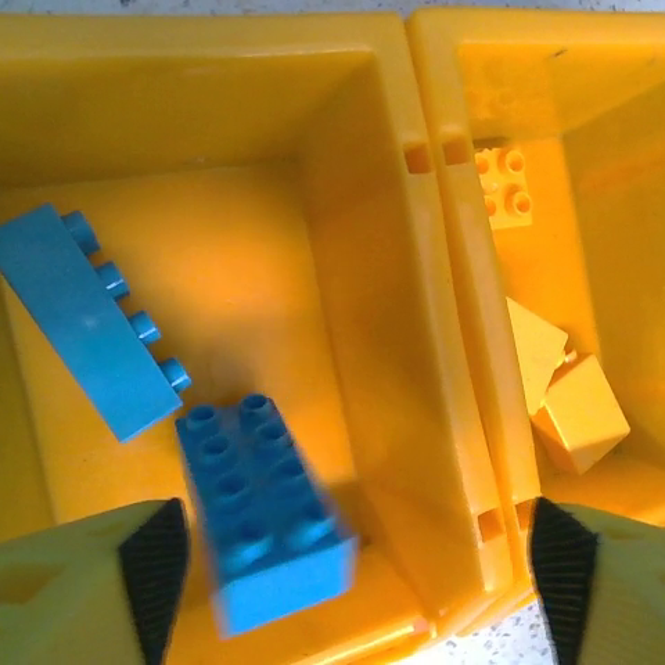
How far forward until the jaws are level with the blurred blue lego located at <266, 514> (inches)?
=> Approximately 0.9 in.
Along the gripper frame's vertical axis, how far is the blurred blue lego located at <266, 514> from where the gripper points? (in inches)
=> Down 0.8 in.
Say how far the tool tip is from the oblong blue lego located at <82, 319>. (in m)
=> Approximately 0.094 m.
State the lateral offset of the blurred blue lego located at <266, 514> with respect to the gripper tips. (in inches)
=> Left 0.8 in.
